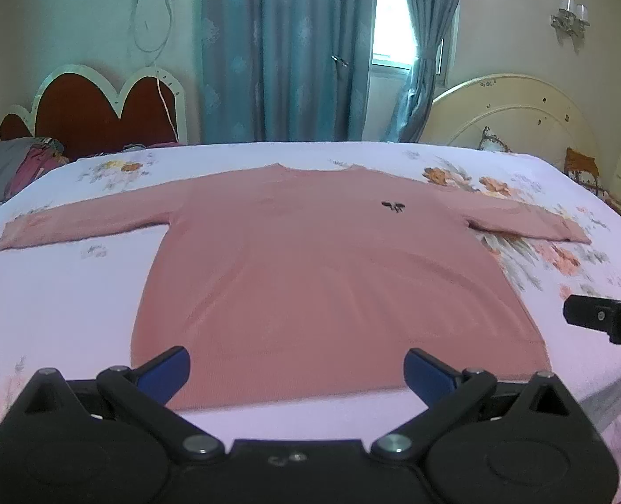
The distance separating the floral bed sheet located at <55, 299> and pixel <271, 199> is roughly 408 mm.
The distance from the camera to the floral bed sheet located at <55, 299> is 343 mm.
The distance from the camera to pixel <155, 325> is 327 mm.
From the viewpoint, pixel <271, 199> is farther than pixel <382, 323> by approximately 244 mm.
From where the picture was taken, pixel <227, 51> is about 1406 mm away.
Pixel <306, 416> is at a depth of 264 mm.
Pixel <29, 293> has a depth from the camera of 344 mm.
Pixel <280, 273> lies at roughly 421 mm from the camera.
